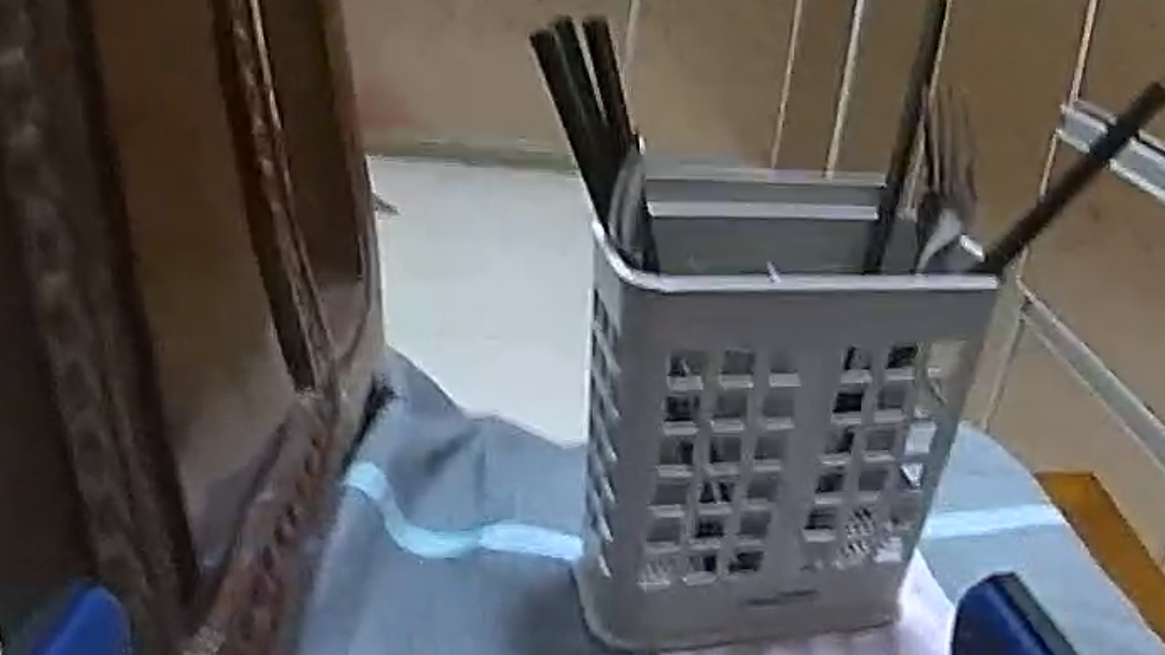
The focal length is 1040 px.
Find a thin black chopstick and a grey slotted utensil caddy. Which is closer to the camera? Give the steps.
Thin black chopstick: at (1133, 120), depth ≈ 29.4 cm
Grey slotted utensil caddy: at (779, 400), depth ≈ 34.5 cm
Compare the depths: 29.4 < 34.5
Answer: thin black chopstick
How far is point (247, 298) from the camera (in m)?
0.298
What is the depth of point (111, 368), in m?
0.200
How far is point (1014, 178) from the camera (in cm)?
121.9
